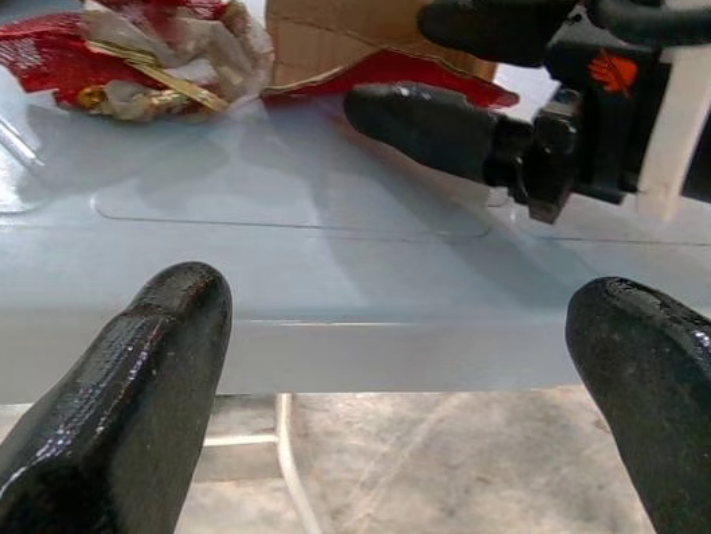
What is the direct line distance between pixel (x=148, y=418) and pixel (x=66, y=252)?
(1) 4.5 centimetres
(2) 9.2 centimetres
(2) 9.2 centimetres
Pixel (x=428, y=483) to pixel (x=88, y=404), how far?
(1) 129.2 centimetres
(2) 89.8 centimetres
(2) 89.8 centimetres
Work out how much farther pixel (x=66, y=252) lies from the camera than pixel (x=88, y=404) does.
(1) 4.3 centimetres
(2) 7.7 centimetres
(2) 7.7 centimetres
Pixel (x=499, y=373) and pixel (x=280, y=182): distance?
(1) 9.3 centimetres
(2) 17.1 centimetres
(1) 9.3 centimetres
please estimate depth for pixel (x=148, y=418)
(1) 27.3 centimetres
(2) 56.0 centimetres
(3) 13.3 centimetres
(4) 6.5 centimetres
(4) 6.5 centimetres
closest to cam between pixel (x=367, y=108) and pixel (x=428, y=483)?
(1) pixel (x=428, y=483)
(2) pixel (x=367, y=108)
(2) pixel (x=367, y=108)
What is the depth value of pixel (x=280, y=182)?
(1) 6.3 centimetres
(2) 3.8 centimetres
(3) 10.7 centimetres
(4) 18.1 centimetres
(4) 18.1 centimetres
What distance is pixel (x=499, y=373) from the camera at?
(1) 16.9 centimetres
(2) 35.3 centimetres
(1) 16.9 centimetres
